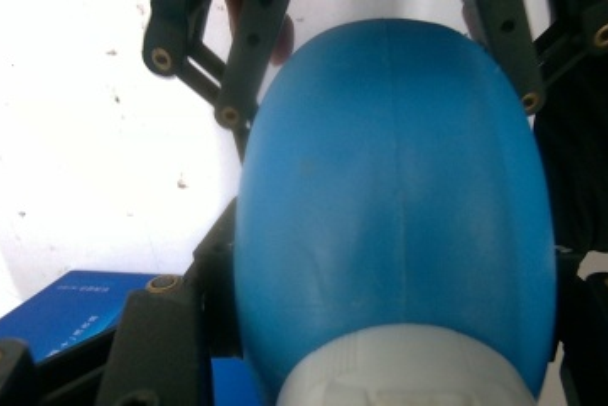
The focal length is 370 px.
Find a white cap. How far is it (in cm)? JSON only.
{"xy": [399, 364], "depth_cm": 5.5}
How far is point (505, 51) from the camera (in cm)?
9.0
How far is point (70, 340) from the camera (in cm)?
25.3
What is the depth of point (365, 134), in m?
0.065
